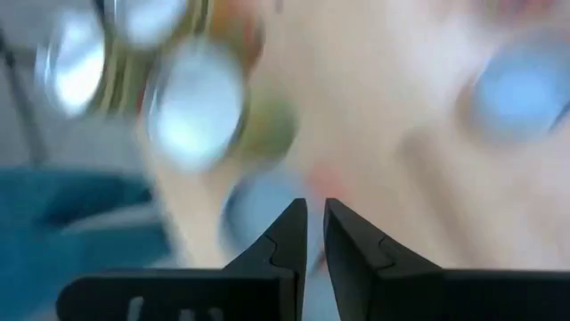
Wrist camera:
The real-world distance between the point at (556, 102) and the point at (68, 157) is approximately one thousand nine hundred thirty-seven millimetres.
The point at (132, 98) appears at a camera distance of two hundred twelve millimetres.
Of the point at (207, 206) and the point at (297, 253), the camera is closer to the point at (297, 253).
